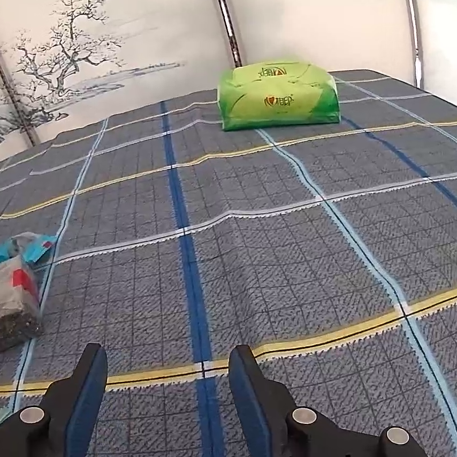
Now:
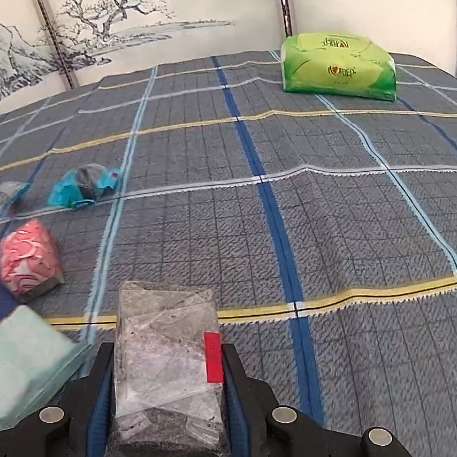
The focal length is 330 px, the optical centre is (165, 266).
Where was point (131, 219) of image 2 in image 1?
[59, 285]
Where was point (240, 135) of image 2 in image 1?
[171, 185]
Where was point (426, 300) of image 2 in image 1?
[358, 344]
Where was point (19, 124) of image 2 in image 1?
out of view
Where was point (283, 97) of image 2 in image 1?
[221, 137]
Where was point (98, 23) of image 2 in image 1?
[52, 78]
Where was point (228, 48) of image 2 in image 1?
[177, 90]
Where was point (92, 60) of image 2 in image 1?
[50, 116]
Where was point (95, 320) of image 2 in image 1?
[21, 387]
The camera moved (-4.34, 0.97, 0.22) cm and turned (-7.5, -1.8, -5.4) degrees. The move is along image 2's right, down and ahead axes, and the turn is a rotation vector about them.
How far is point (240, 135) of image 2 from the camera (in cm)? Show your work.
Same point in image 1: (171, 185)
Lens distortion: too large to triangulate
Estimated depth ≈ 26.7 cm
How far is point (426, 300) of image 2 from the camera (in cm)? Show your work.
Same point in image 1: (358, 344)
Lens distortion: too large to triangulate
Estimated depth ≈ 12.7 cm
